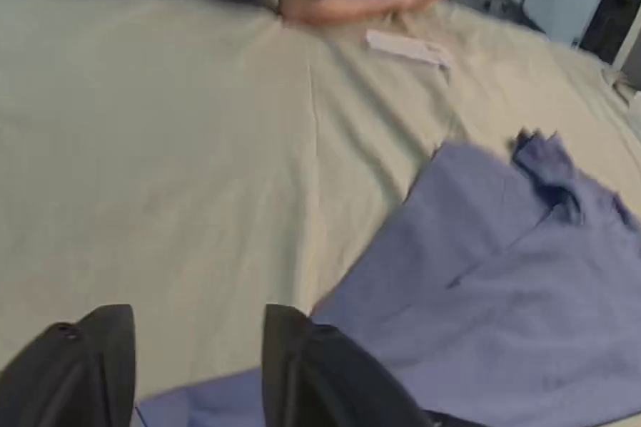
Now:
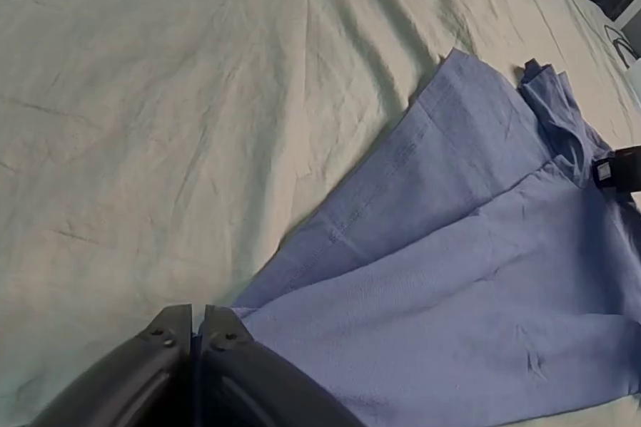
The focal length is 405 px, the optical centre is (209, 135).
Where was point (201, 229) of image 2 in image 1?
[247, 309]
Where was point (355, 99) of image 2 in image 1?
[362, 196]
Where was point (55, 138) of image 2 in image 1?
[128, 249]
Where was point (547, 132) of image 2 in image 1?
[542, 190]
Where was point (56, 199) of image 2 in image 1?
[133, 293]
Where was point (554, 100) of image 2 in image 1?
[546, 161]
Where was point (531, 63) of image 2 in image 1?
[522, 133]
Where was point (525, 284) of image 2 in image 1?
[534, 324]
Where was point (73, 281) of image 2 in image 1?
[151, 353]
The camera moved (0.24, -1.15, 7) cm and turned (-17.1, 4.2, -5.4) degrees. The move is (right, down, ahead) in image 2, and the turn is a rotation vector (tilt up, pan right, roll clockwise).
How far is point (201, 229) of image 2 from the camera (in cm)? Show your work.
In image 1: (247, 309)
Lens distortion: too large to triangulate
Estimated depth ≈ 20.3 cm
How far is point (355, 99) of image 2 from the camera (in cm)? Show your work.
In image 1: (362, 196)
Lens distortion: too large to triangulate
Estimated depth ≈ 27.9 cm
